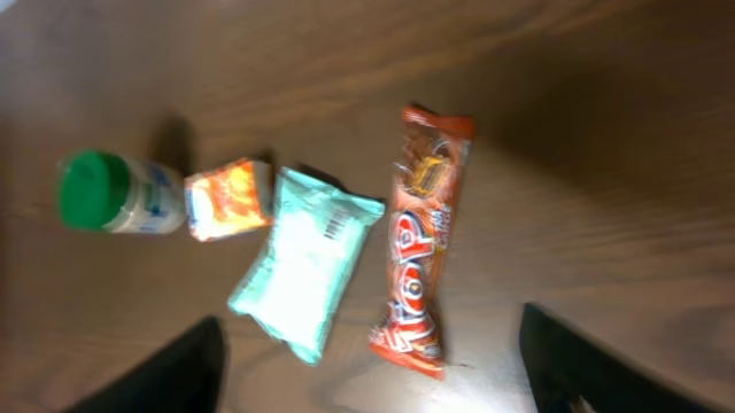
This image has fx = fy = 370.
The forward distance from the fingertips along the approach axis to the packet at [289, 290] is 15 centimetres.
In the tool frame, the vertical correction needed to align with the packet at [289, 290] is 10 centimetres down.
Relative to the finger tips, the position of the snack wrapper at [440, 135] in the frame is higher.
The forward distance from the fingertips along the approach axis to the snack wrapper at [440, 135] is 18 centimetres.
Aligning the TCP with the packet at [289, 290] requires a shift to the left.
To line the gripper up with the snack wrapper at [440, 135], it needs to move 5 centimetres to the right.
